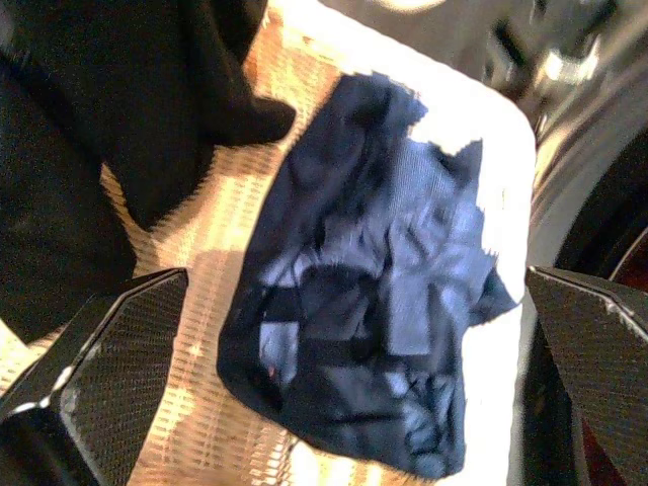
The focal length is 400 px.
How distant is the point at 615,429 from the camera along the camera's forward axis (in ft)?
0.25

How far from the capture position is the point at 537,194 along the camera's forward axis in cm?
21.8

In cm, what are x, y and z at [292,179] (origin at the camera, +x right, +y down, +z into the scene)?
(-1.7, -3.6, 22.8)

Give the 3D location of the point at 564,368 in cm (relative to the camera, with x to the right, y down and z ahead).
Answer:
(5.5, 2.8, 8.9)

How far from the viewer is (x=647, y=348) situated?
0.218 feet

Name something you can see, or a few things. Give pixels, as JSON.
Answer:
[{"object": "navy garment", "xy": [375, 303]}]

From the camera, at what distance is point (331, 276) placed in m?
0.21

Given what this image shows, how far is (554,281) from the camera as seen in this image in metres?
0.09

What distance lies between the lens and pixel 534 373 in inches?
8.85

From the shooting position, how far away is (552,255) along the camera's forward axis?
216 mm

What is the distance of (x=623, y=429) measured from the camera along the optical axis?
0.07 m

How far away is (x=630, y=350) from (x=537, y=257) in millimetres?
166
